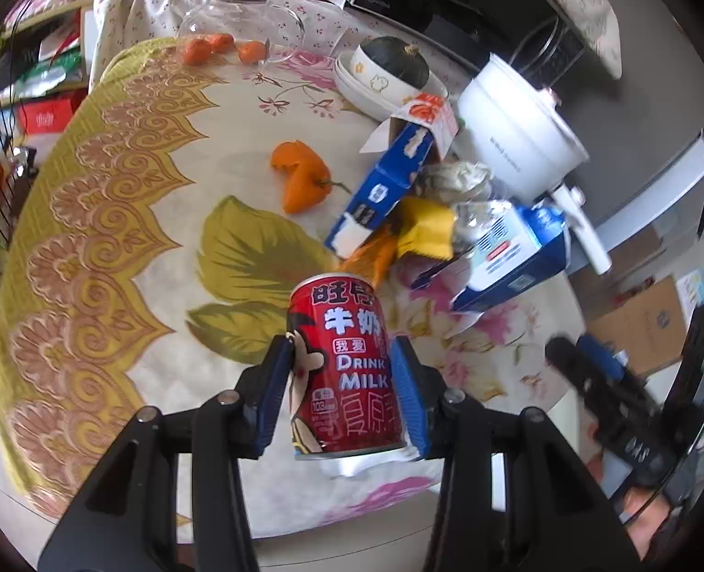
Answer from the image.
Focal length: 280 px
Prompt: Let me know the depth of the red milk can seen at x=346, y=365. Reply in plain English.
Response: About 10.4 cm.

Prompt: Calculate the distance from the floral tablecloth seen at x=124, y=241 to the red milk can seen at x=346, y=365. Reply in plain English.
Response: roughly 17.0 cm

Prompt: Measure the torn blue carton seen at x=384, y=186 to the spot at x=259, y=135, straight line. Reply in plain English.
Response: Close to 16.3 cm.

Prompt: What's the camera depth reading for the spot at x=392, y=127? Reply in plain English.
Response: It's roughly 20.8 cm from the lens.

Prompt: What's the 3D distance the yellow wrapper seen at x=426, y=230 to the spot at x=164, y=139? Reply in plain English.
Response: I get 24.1 cm.

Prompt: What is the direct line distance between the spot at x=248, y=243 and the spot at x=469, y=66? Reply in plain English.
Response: About 53.3 cm apart.

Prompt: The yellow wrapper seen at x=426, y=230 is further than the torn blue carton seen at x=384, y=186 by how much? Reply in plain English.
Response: That's about 3.8 cm.

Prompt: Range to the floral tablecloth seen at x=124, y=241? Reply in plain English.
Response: 14.5 cm from the camera.

